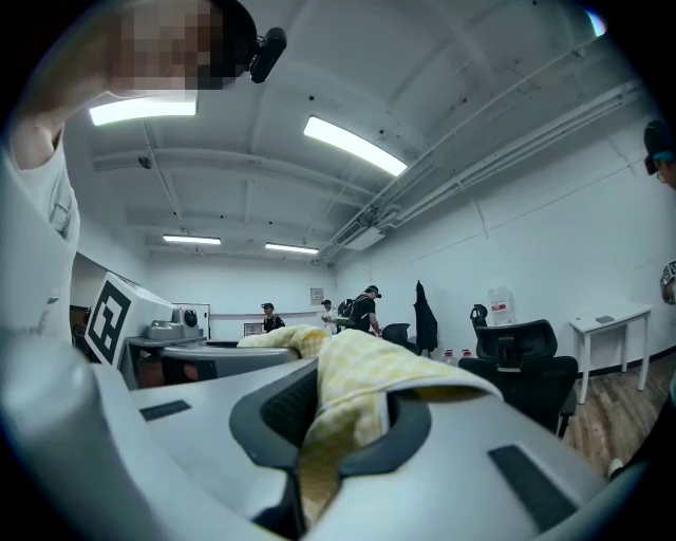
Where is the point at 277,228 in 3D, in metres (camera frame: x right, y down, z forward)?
(-1.346, -1.006, 3.274)

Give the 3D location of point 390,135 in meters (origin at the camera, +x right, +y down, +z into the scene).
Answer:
(0.707, -1.907, 1.711)

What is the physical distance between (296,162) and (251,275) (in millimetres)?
2871

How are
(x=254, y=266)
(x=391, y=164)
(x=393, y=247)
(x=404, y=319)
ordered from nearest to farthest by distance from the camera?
1. (x=391, y=164)
2. (x=404, y=319)
3. (x=393, y=247)
4. (x=254, y=266)

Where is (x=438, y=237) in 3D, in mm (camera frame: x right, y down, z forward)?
(1626, -609, 2295)

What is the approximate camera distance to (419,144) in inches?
70.56

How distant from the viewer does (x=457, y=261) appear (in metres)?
2.01

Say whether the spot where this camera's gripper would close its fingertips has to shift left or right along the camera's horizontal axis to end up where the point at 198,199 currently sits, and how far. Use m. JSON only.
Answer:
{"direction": "left", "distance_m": 2.474}

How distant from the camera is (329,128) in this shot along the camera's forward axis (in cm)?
107.9

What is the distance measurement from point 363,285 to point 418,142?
10.211 feet

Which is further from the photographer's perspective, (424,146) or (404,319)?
(404,319)

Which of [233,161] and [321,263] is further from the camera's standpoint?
[321,263]

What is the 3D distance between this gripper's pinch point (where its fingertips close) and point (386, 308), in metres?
3.30

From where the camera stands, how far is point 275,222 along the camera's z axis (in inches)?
125.99

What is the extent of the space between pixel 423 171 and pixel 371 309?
2141mm

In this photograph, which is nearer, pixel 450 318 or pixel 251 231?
pixel 450 318

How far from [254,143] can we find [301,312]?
3797 mm

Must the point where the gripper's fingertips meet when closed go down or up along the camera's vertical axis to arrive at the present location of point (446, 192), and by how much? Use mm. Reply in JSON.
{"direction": "up", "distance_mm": 1176}

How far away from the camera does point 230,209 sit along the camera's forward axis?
2.56 meters

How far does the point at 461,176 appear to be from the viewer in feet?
4.81

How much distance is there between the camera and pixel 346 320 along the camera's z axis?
1.99 metres

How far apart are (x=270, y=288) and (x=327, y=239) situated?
194.6cm

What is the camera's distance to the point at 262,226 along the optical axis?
3099 millimetres

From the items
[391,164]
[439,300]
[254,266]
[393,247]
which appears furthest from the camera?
[254,266]

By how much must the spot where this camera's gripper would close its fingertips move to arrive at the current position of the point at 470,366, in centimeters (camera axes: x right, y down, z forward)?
(55.1, 32.4, 38.1)

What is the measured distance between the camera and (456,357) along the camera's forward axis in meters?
1.83

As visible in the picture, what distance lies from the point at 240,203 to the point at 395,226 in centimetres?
283.3
